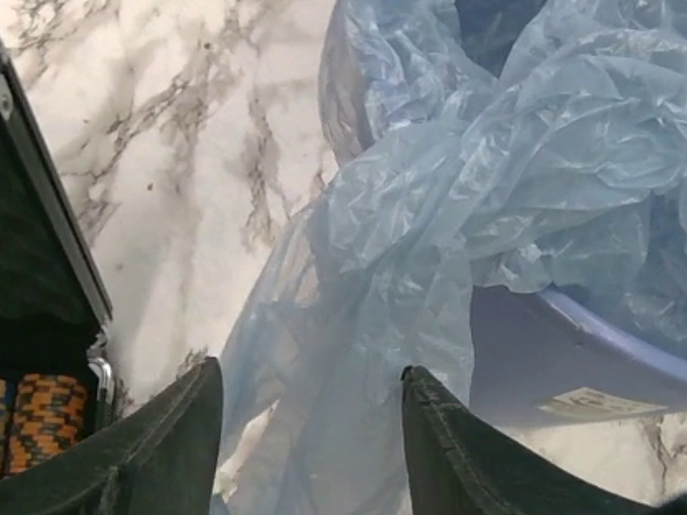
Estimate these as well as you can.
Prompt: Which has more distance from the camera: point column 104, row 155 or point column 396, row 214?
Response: point column 104, row 155

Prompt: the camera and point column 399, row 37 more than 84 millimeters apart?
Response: yes

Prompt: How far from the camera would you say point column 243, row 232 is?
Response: 453 millimeters

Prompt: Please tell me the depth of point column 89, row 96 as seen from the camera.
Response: 480 millimeters

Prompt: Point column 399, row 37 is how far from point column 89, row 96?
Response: 367 millimeters

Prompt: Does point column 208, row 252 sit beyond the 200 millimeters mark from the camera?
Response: yes

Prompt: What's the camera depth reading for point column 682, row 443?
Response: 428 millimeters

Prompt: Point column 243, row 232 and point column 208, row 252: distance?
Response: 28 millimeters

